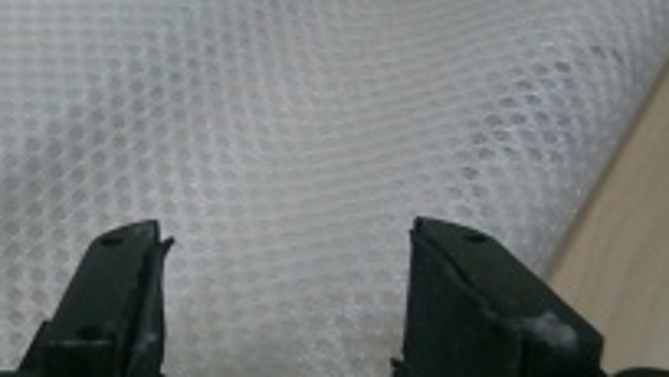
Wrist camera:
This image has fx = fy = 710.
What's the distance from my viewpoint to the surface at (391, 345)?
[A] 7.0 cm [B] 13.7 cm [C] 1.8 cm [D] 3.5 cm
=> B
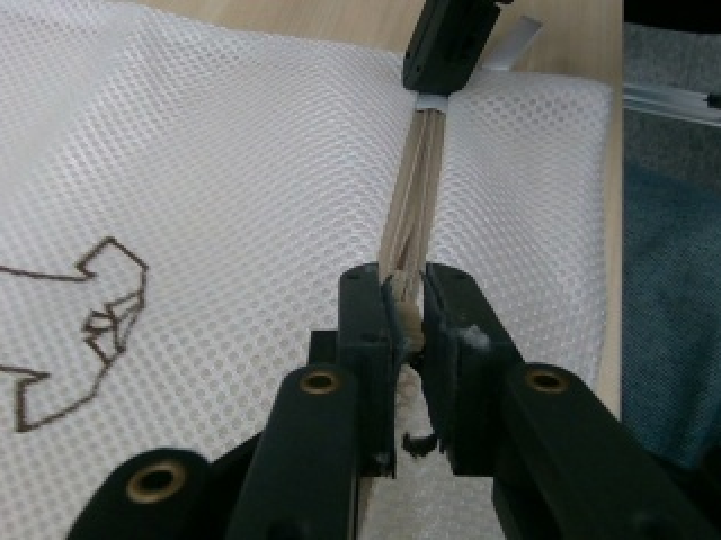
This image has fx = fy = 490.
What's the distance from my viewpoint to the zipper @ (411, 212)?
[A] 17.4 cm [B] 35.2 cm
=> A
